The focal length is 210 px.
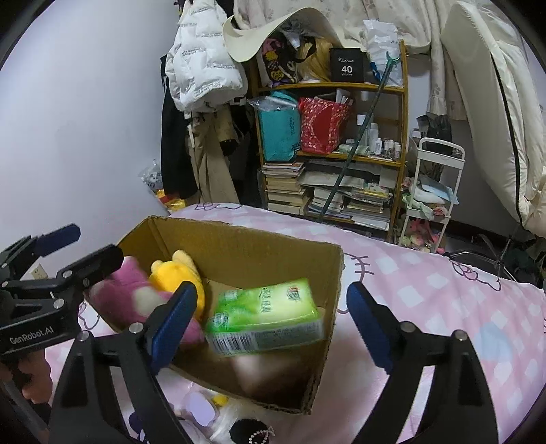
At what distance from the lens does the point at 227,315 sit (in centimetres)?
12.9

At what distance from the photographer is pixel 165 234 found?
265 millimetres

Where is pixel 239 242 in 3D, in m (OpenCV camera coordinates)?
(-0.034, 0.017, 0.225)

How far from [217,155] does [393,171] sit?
0.864 metres

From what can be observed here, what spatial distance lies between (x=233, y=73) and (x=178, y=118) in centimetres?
38.9

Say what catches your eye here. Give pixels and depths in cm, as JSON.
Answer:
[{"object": "green tissue pack", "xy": [266, 316], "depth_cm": 12.3}, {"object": "yellow plush", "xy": [177, 270], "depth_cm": 25.4}]

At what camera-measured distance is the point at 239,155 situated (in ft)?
3.664

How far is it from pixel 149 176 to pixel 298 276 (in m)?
1.096

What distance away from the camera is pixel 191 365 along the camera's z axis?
0.194 m

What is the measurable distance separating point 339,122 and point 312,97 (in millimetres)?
165

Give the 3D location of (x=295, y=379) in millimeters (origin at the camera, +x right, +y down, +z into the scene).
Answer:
(25, 160, 179)

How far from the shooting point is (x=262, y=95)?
0.860 meters

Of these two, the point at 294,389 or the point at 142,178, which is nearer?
the point at 294,389

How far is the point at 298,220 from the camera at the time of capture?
455 millimetres

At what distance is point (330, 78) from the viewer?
73.1 cm

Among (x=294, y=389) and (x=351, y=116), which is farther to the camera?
(x=351, y=116)

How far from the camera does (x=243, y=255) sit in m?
0.235

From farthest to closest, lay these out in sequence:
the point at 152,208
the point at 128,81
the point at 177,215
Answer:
the point at 152,208, the point at 128,81, the point at 177,215
